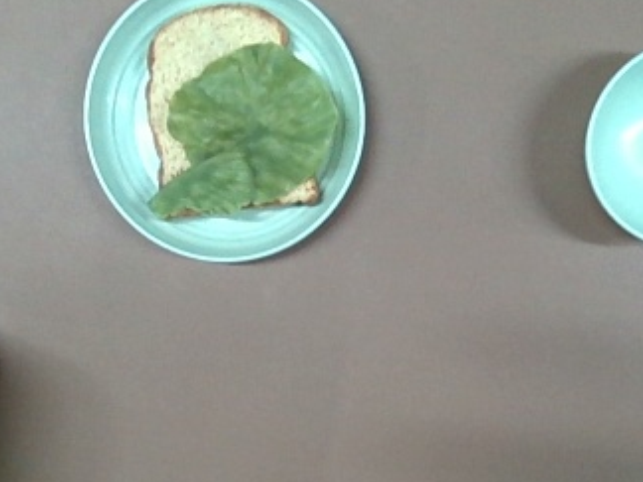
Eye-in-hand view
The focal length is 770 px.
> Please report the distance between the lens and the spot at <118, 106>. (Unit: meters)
Roughly 0.571m
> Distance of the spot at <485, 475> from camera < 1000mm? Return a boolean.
True
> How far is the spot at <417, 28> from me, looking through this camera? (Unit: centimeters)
Roughly 57.1cm
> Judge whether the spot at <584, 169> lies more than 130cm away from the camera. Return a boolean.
False
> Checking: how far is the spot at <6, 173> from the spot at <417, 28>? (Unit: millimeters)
Roughly 322mm
